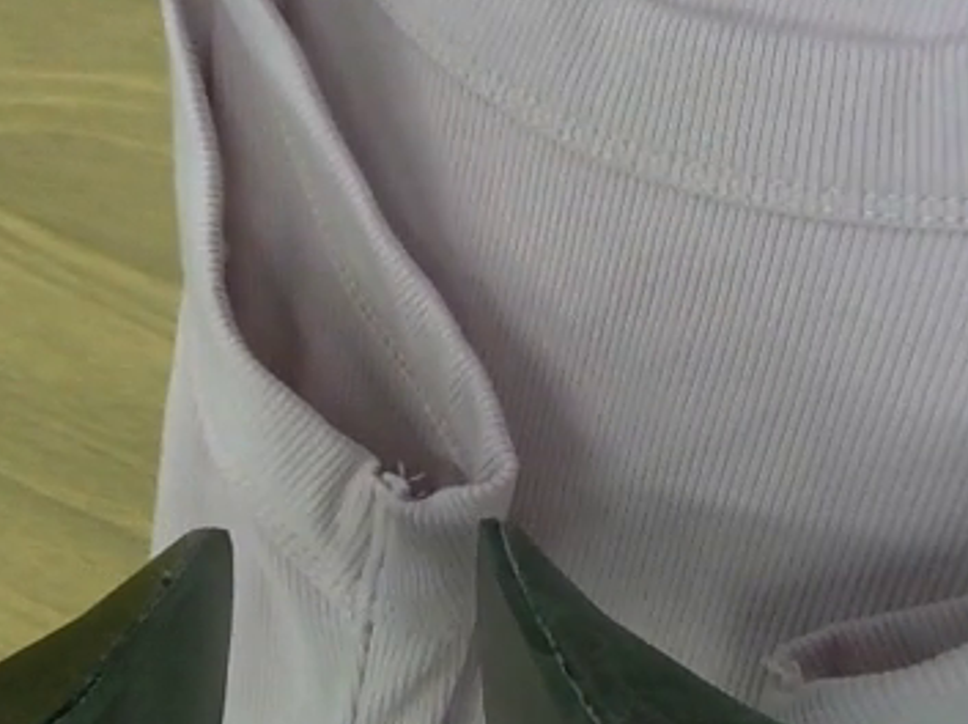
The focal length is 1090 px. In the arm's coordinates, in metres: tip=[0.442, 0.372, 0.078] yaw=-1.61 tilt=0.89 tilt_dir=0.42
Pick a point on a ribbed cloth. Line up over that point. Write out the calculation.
Ribbed cloth: pixel (722, 149)
Going straight down, the gripper lands at: (435, 516)
Error right in the picture ≈ 0.041 m
Error up in the picture ≈ 0.056 m
Picture right, in the arm's axes = (cos(yaw), sin(yaw)) = (cos(-1.61), sin(-1.61)) = (-0.039, -0.999)
Picture up, in the arm's axes = (-sin(yaw), cos(yaw)) = (0.999, -0.039)
Move = error right × picture right + error up × picture up = 0.041 × (-0.039, -0.999) + 0.056 × (0.999, -0.039) = (0.054, -0.043) m
New position = tip + move = (0.442, 0.372) + (0.054, -0.043) = (0.496, 0.329) m
Distance to move = √(0.054² + (-0.043)²) = 0.069 m
Already lined up (within 0.02 m)? 0.069 ≥ 0.02, so no
